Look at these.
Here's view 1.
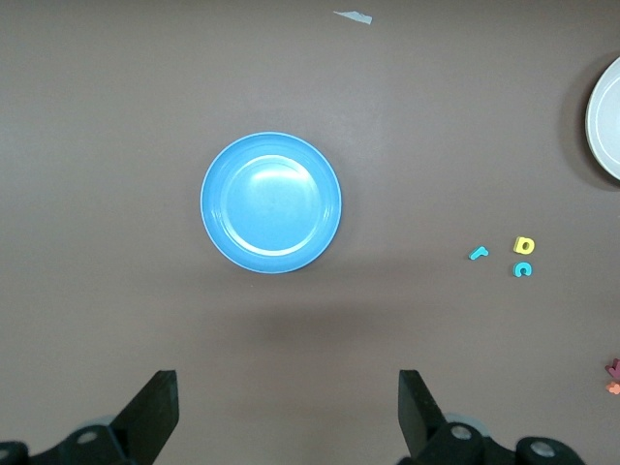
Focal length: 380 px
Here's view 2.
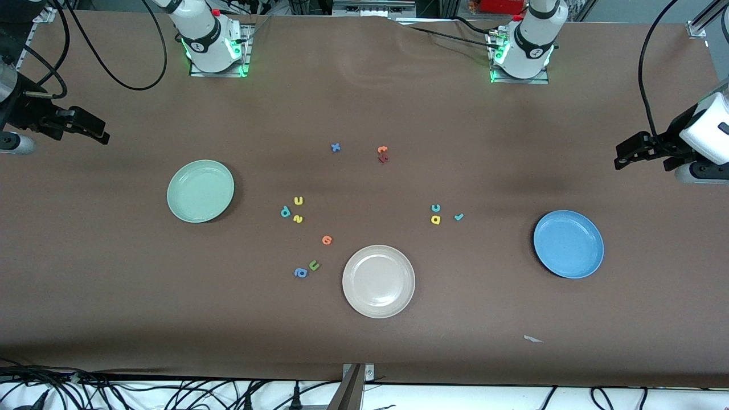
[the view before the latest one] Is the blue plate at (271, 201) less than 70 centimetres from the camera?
yes
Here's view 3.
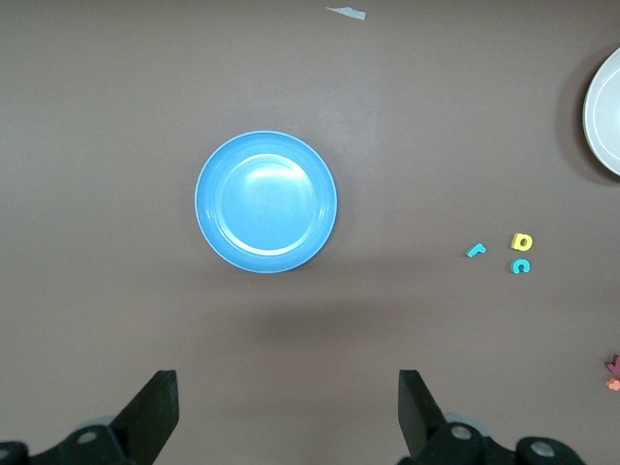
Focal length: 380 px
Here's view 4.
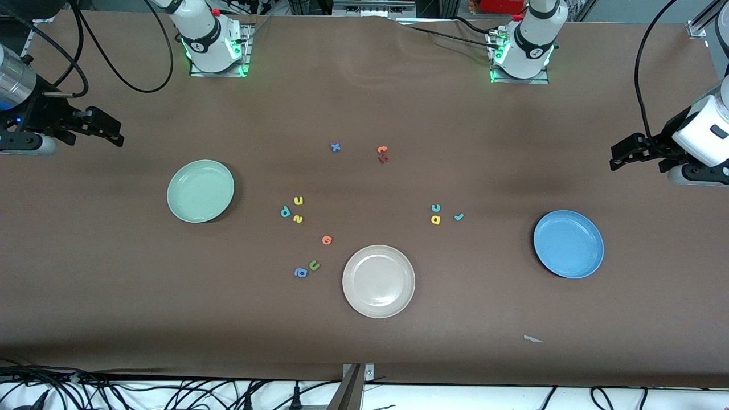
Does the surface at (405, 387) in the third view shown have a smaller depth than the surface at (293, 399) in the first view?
yes
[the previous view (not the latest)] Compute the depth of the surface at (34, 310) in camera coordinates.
56.7 centimetres
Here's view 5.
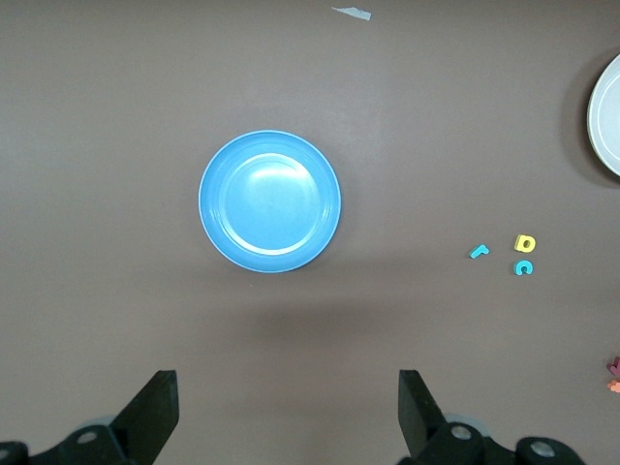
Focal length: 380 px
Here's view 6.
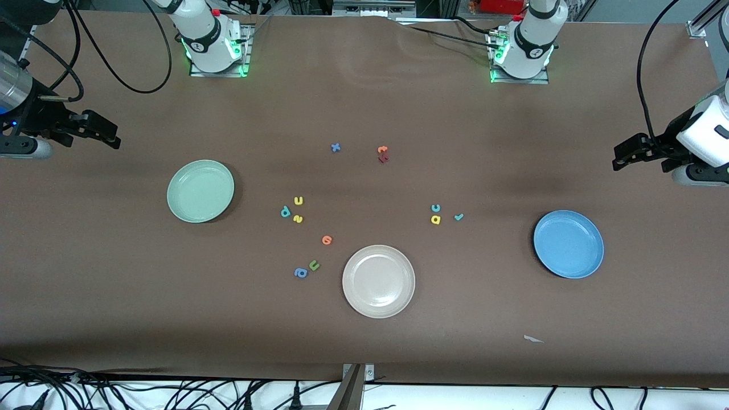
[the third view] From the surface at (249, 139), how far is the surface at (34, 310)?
42.0 centimetres
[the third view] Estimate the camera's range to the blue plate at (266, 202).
54.1 centimetres
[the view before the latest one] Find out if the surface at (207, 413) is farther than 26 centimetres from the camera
yes
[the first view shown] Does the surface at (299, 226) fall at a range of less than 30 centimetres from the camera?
no
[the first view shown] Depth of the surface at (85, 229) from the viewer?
55.6 centimetres
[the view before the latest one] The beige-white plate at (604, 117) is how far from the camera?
52.4 centimetres
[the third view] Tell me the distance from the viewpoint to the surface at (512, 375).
57.8 centimetres
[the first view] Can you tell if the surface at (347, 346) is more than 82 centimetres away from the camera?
no
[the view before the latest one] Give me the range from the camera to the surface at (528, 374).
57.7 centimetres
